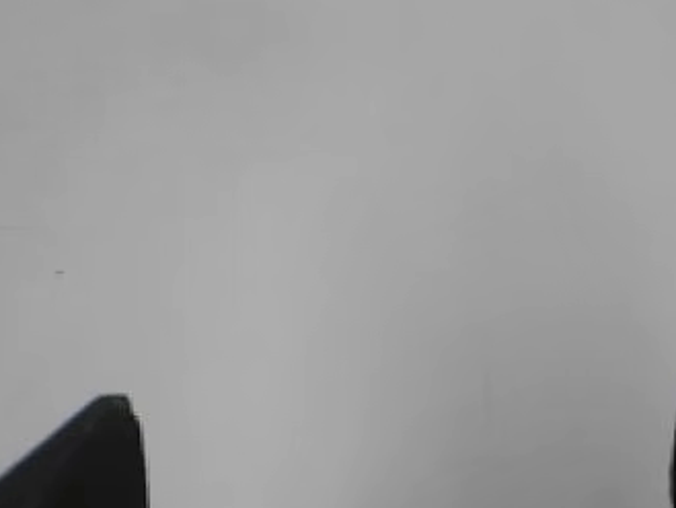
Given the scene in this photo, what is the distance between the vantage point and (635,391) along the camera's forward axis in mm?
357

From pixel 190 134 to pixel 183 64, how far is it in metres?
0.043

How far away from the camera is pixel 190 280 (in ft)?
1.312

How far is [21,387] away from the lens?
380 millimetres

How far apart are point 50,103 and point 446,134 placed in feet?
0.578

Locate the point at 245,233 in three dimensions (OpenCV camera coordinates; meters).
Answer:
(-0.037, -0.008, 0.410)

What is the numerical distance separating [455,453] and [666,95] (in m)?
0.191

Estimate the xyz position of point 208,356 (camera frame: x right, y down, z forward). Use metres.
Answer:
(-0.048, 0.038, 0.380)

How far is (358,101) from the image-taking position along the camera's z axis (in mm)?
445

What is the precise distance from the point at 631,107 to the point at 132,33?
0.761ft

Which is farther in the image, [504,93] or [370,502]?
[504,93]

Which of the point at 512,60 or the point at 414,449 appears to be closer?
the point at 414,449

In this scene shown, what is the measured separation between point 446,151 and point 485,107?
0.030m

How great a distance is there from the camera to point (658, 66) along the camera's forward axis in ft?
1.449

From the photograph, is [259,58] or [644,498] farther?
[259,58]

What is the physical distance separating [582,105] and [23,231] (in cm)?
24.0

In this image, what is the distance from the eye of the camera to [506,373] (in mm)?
365

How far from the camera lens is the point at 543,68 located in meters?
0.447

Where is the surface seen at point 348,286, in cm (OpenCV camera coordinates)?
(0.4, 1.3, 39.2)

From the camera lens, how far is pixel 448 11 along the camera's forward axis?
0.472 m

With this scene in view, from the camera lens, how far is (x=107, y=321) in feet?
1.288
